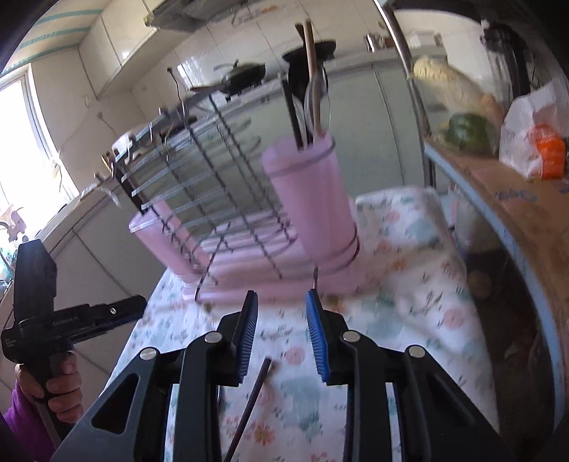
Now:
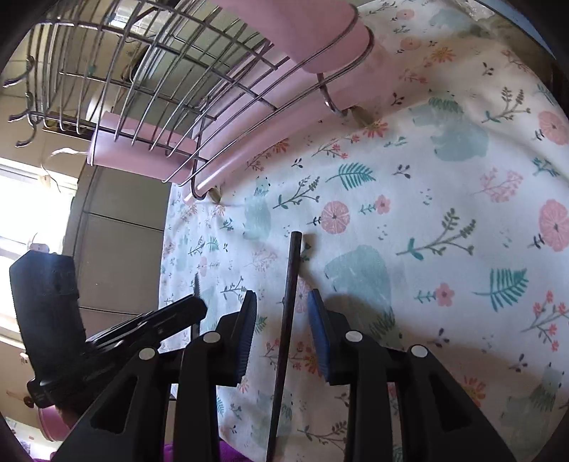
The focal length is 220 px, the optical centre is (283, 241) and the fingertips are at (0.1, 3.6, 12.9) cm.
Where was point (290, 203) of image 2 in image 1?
[268, 338]
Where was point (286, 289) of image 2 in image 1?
[253, 389]
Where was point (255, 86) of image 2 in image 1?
[268, 243]
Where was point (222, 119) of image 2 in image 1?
[236, 255]
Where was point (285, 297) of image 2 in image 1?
[251, 393]
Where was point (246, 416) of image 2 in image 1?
out of view
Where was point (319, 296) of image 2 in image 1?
[276, 396]
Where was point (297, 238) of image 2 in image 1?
[268, 361]
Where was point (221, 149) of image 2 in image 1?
[230, 279]
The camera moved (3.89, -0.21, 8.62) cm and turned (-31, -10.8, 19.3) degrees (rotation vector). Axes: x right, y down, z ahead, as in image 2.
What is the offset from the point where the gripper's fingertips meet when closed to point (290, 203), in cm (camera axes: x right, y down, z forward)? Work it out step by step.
Same point in image 1: (268, 338)
Lens distortion: small
Corrected for the turn = (268, 338) rotated by (31, 10.8, -19.3) degrees = (321, 208)
Shift in x = 321 - 290 = 31 px
Pixels from centre = 321 - 283 = 38 px
Depth = (focal length · move right - pixels from centre · move ahead) / shift = (220 · 3.89 - 38 · 8.62) / 31 = (855.8 - 327.56) / 31 = 528.24 / 31 = 17.0 cm
Right of the camera = (x - centre x) · depth / focal length = (290 - 283) · 17.0 / 220 = 0.5 cm
Down from the camera = (y - centre y) · depth / focal length = (203 - 241) · 17.0 / 220 = -2.9 cm
From the fingertips = (right, down, depth) - fingertips = (0.5, -2.9, 17.0) - (0.1, 3.6, 12.9) = (0.4, -6.5, 4.1) cm
If I closed now, would that point be between the fingertips? no
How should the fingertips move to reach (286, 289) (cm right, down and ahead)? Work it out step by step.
Same point in image 1: (253, 389)
Lens distortion: too large to triangulate
Estimated depth ≈ 14.1 cm
Right of the camera = (x - centre x) · depth / focal length = (286 - 283) · 14.1 / 220 = 0.2 cm
Down from the camera = (y - centre y) · depth / focal length = (289 - 241) · 14.1 / 220 = 3.1 cm
From the fingertips = (right, down, depth) - fingertips = (0.2, 3.1, 14.1) - (0.1, 3.6, 12.9) = (0.1, -0.5, 1.2) cm
If I closed now, would that point be between the fingertips? maybe
